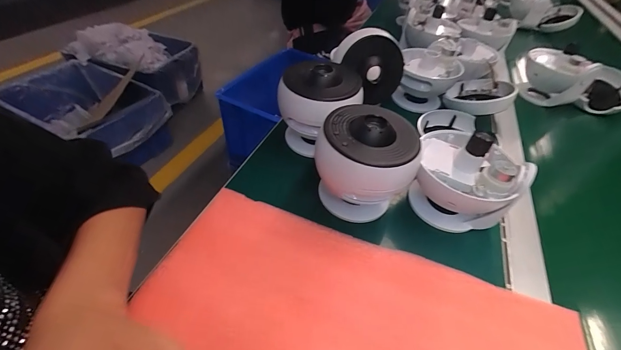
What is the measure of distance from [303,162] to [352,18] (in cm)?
84.6

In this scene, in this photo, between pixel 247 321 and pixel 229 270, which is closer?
pixel 247 321

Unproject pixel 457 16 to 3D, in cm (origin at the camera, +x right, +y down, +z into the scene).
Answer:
(35.1, -37.7, 68.8)

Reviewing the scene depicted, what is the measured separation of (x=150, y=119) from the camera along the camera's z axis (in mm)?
1297

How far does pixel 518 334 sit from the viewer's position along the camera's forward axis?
265 mm

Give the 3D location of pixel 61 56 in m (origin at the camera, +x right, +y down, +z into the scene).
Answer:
(-1.212, -0.578, 1.407)

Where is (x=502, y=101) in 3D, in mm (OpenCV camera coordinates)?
(319, -121, 479)

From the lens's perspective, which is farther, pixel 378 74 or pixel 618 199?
pixel 618 199

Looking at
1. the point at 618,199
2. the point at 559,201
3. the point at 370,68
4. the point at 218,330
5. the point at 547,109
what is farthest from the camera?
the point at 559,201

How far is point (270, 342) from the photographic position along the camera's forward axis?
0.810ft

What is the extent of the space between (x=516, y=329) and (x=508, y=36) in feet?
2.059

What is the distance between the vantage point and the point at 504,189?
0.301 m

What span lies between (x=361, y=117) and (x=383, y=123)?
0.083 ft

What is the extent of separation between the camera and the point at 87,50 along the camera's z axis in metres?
1.411

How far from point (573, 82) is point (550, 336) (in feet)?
1.625

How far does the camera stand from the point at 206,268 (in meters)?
0.286

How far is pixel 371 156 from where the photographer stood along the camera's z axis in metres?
0.285

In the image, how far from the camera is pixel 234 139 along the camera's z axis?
0.950 meters

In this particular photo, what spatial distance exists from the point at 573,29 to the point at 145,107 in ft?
5.242

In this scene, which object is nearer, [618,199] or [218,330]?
[218,330]

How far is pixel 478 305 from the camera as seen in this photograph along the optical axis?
0.281m

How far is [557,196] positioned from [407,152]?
120.7cm

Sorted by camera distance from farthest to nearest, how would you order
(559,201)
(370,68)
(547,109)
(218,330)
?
(559,201)
(547,109)
(370,68)
(218,330)
